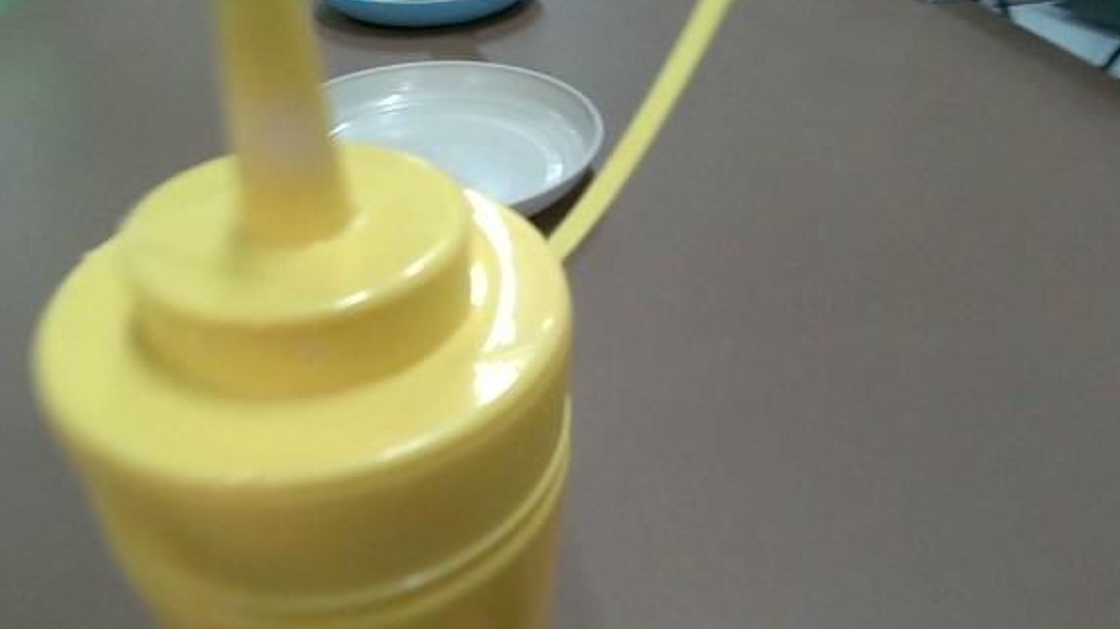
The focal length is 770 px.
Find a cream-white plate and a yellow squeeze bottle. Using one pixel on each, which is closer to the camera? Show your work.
Cream-white plate: at (513, 133), depth: about 46.6 cm
Yellow squeeze bottle: at (302, 373), depth: about 8.3 cm
Comparison: 8.3 < 46.6
Closer to the camera: yellow squeeze bottle
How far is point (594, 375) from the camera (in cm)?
31.6
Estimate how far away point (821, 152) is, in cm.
44.3
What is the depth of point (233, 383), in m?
0.085
